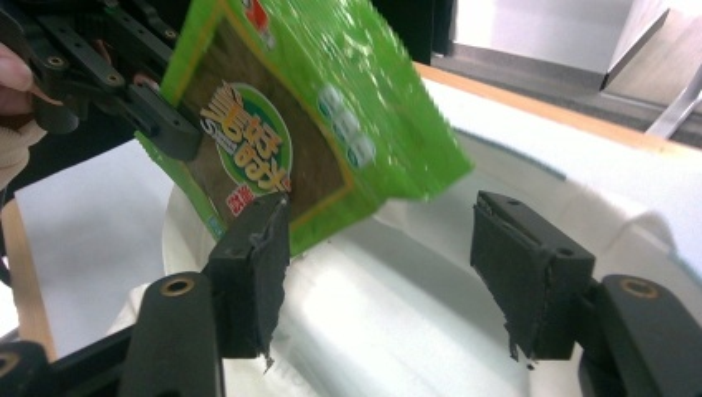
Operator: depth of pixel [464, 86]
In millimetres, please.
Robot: Pixel [464, 86] sits about 499 mm away.
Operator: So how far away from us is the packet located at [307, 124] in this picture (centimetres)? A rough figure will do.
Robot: Approximately 14 cm.
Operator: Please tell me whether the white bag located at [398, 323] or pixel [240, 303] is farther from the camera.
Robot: I think the white bag located at [398, 323].
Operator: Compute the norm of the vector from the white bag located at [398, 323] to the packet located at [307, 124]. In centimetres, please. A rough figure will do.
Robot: Roughly 18 cm in a straight line.
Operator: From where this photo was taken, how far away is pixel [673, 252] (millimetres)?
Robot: 138 mm from the camera.
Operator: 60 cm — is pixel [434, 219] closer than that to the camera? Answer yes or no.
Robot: yes
